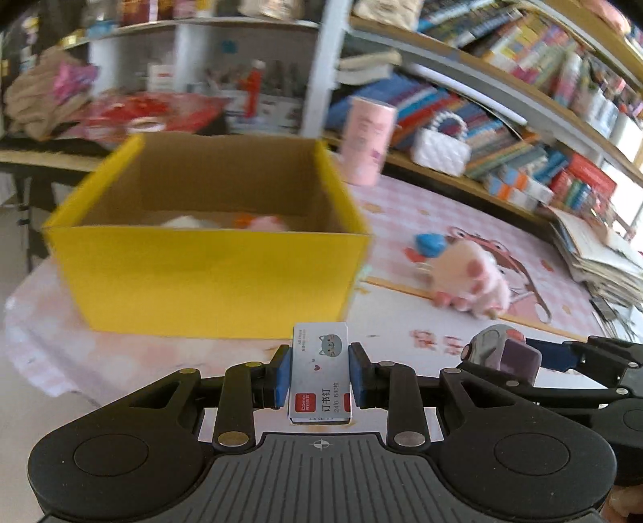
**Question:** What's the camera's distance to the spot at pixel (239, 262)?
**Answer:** about 20.0 centimetres

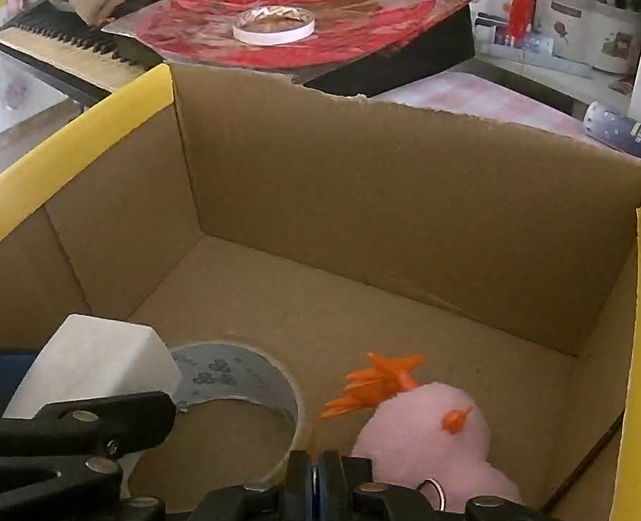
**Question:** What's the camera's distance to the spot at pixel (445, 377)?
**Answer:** about 24.5 centimetres

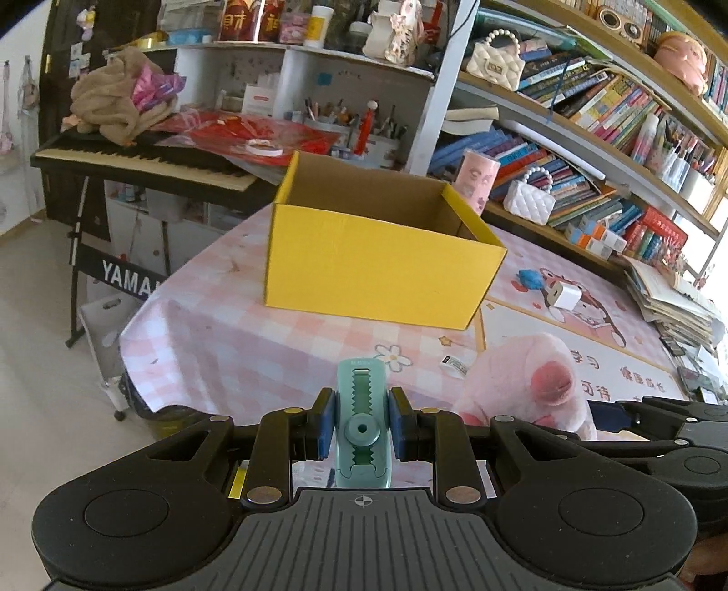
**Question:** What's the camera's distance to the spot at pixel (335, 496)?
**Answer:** about 6.0 centimetres

